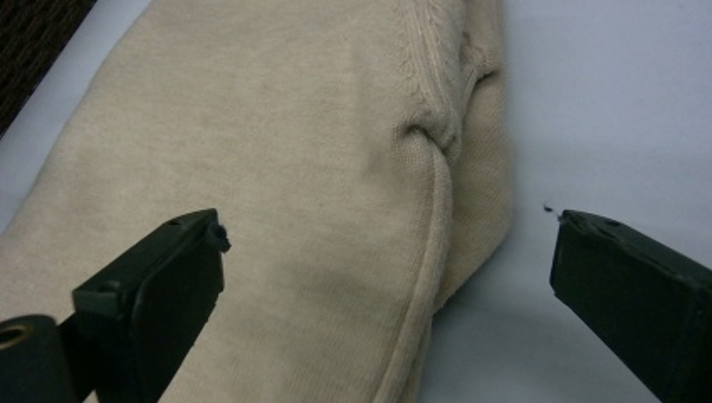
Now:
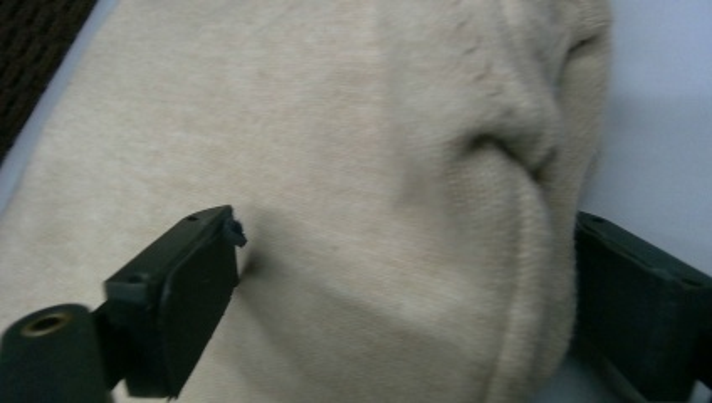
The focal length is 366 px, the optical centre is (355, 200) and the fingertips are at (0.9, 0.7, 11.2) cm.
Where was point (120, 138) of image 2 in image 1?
[147, 131]
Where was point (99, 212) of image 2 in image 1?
[128, 188]
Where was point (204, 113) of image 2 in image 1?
[218, 113]
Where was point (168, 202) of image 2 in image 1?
[190, 179]
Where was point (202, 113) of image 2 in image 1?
[217, 113]
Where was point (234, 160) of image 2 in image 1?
[244, 148]
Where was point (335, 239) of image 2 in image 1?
[321, 199]
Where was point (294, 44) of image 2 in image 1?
[291, 66]
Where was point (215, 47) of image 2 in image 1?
[226, 65]
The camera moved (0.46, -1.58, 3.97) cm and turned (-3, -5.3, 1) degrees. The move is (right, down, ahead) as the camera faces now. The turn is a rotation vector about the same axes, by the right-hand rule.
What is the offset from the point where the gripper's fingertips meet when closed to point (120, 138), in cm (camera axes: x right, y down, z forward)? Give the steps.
In image 1: (147, 131)
Lens distortion: small
Without the rotation = (147, 131) rotated by (3, 5.3, -1) degrees = (186, 118)
Parallax in x = 186 - 120 = 66 px
Pixels from centre = 186 - 355 = -169 px
Depth = (focal length * move right - pixels from centre * move ahead) / parallax = (366 * 0.46 - (-169) * 3.97) / 66 = (168.36 - (-670.93)) / 66 = 839.29 / 66 = 12.7 cm
Right of the camera = (x - centre x) * depth / focal length = (120 - 355) * 12.7 / 366 = -8.2 cm
Down from the camera = (y - centre y) * depth / focal length = (138 - 200) * 12.7 / 366 = -2.2 cm
Offset = (right, down, depth) - fingertips = (-8.2, -2.2, 12.7) - (0.9, 0.7, 11.2) = (-9.1, -2.9, 1.5) cm
Would the fingertips close on that exact spot? no
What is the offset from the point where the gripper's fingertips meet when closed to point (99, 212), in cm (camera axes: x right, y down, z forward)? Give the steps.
In image 1: (128, 188)
Lens distortion: small
Without the rotation = (128, 188) rotated by (3, 5.3, -1) degrees = (172, 173)
Parallax in x = 172 - 99 = 73 px
Pixels from centre = 172 - 355 = -183 px
Depth = (focal length * move right - pixels from centre * move ahead) / parallax = (366 * 0.46 - (-183) * 3.97) / 73 = (168.36 - (-726.51)) / 73 = 894.87 / 73 = 12.3 cm
Right of the camera = (x - centre x) * depth / focal length = (99 - 355) * 12.3 / 366 = -8.6 cm
Down from the camera = (y - centre y) * depth / focal length = (212 - 200) * 12.3 / 366 = 0.4 cm
Offset = (right, down, depth) - fingertips = (-8.6, 0.4, 12.3) - (0.9, 0.7, 11.2) = (-9.5, -0.3, 1.1) cm
Would the fingertips close on that exact spot? no
